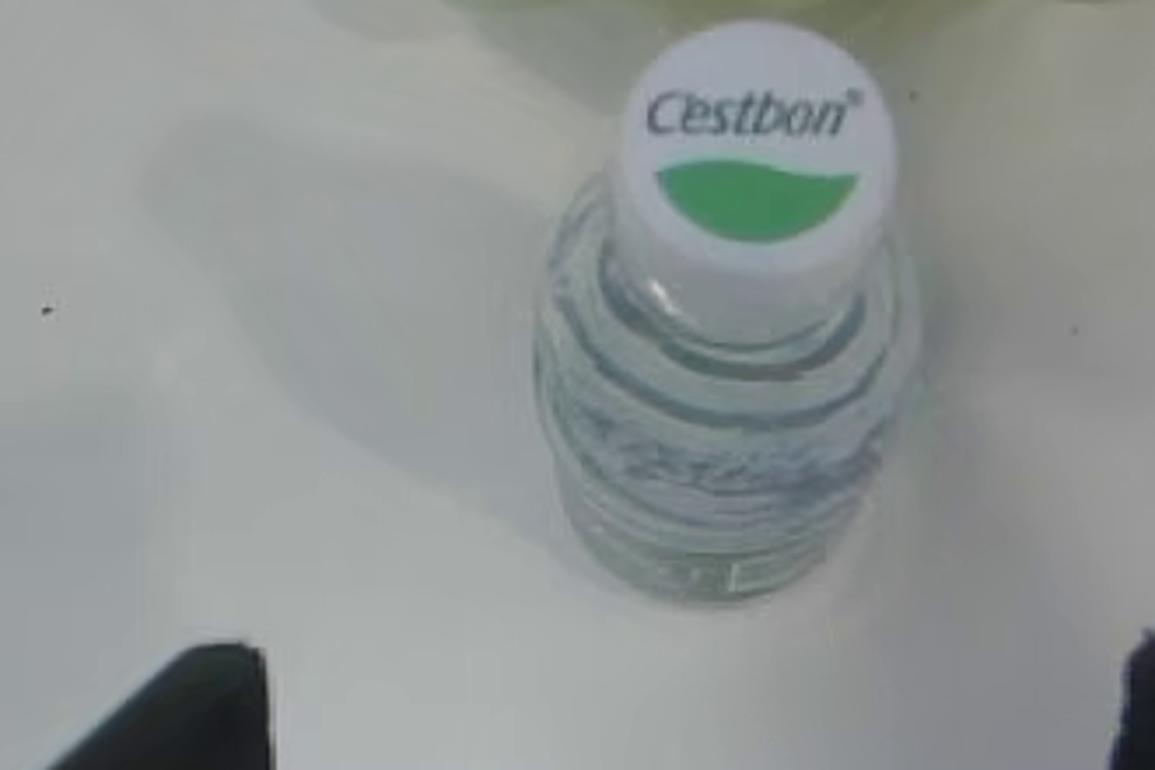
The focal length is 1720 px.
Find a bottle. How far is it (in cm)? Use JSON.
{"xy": [733, 323], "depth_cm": 19.5}
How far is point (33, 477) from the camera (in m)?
0.356
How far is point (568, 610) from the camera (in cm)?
34.7
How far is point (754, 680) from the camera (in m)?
0.343
